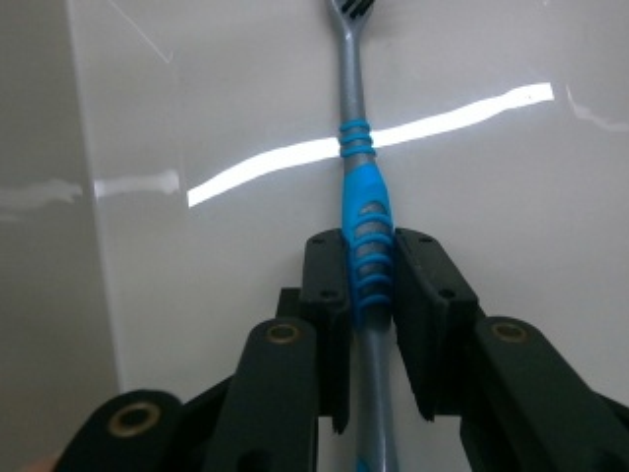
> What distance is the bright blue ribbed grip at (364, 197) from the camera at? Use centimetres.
9.2 centimetres
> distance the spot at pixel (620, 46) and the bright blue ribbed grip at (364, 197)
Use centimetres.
8.9 centimetres
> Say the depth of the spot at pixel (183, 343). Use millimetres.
119 millimetres
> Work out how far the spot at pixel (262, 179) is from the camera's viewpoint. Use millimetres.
118 millimetres
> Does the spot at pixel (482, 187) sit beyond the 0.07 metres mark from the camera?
yes
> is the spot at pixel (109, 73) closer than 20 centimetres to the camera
yes
